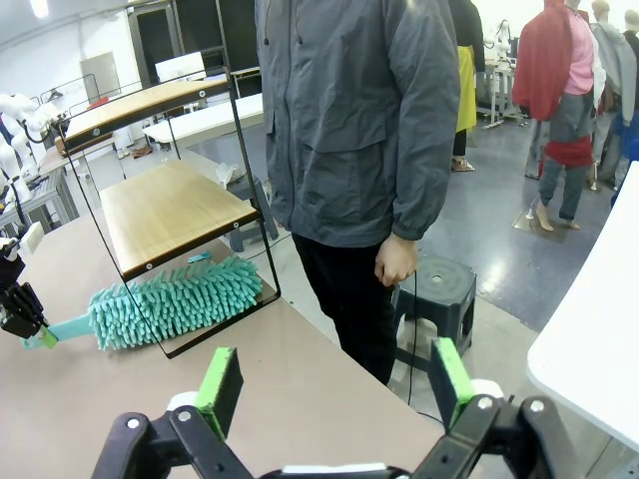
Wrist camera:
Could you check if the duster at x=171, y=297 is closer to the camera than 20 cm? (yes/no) No.
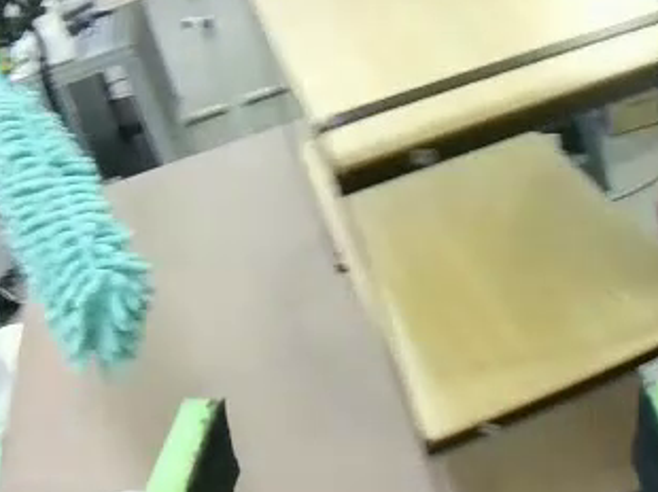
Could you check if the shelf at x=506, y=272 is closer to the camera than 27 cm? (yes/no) No.
